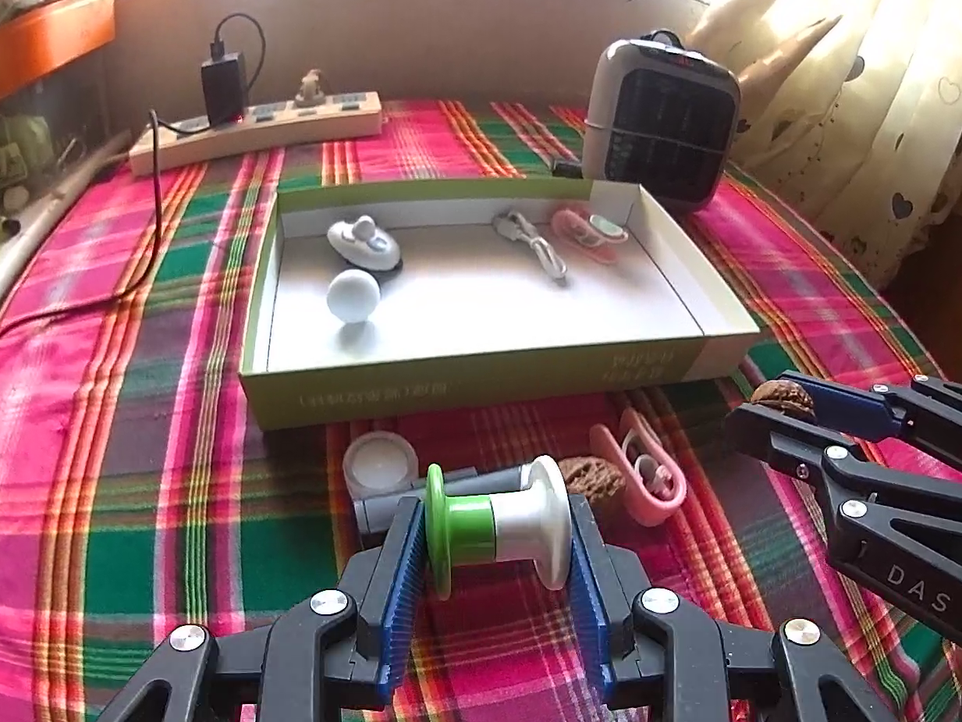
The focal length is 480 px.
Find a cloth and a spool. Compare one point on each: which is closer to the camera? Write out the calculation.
Cloth: at (111, 499), depth: about 15.3 cm
Spool: at (527, 524), depth: about 10.3 cm
Compare the depths: 10.3 < 15.3
Answer: spool
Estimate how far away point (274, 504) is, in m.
0.17
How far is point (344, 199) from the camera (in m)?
0.26
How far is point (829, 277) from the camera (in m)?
0.35
